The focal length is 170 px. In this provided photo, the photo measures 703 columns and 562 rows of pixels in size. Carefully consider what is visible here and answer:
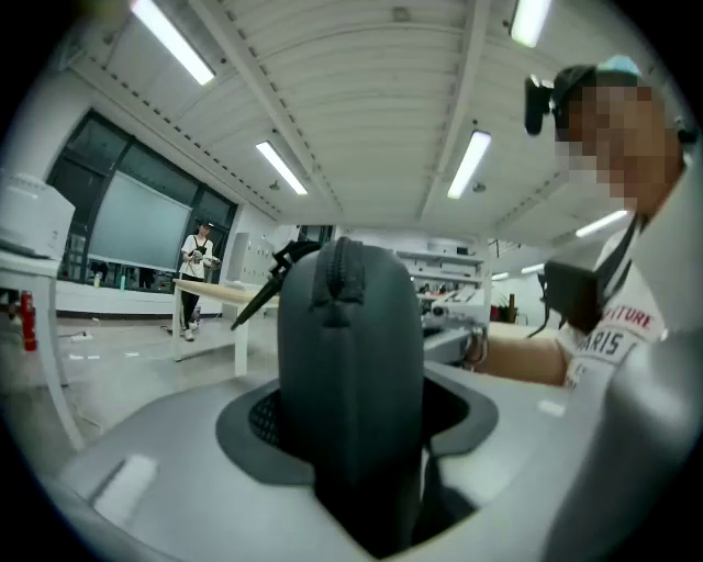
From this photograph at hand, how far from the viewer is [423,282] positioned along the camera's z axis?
11.209ft

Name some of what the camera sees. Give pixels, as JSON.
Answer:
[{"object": "case", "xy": [352, 363]}]

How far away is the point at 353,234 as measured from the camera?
13.493 feet

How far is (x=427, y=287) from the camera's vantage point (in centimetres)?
334.3
